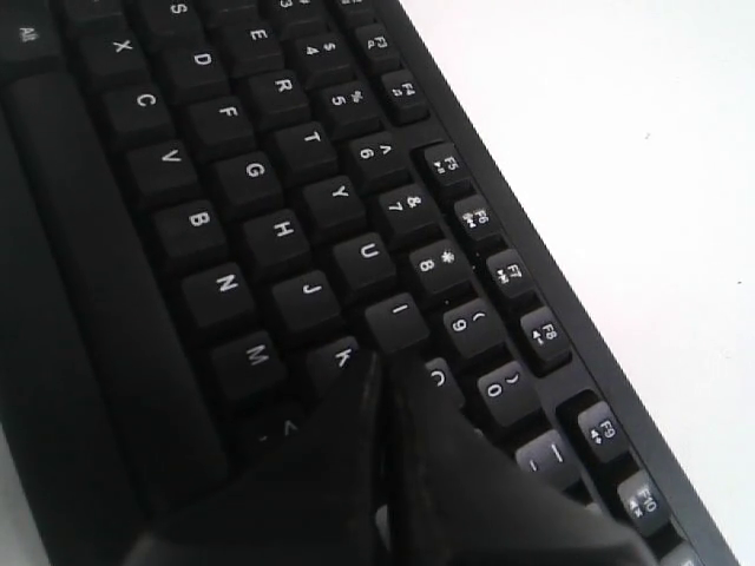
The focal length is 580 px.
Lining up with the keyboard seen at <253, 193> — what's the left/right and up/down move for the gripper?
Lining the jaws up with the keyboard seen at <253, 193> requires a translation of 3.4 cm to the left and 3.6 cm up.
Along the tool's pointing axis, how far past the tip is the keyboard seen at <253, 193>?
The approach depth from the fingertips to the keyboard seen at <253, 193> is about 5.1 cm.
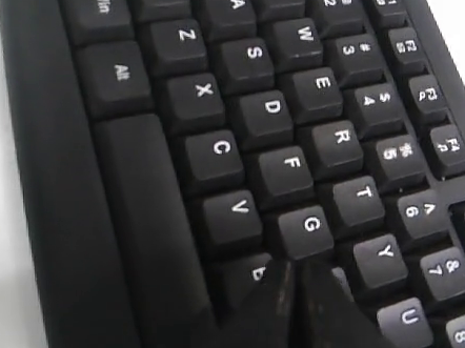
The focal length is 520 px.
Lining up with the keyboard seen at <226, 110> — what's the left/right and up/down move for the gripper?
Lining the jaws up with the keyboard seen at <226, 110> requires a translation of 2.1 cm to the left and 3.8 cm up.
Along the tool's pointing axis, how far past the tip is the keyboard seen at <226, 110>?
The approach depth from the fingertips to the keyboard seen at <226, 110> is about 5.5 cm.
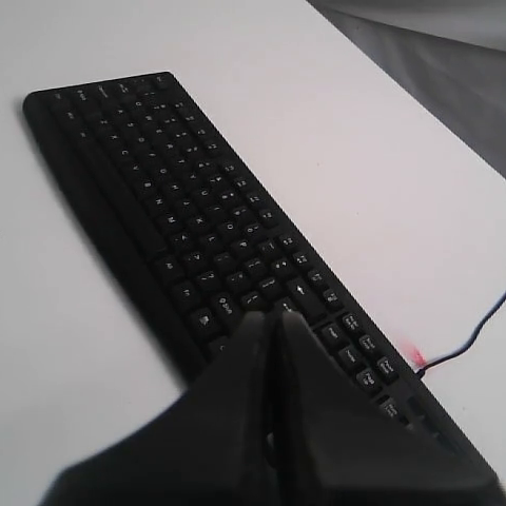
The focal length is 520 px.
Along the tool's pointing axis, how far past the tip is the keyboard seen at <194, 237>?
The approach depth from the fingertips to the keyboard seen at <194, 237> is about 26.2 cm.
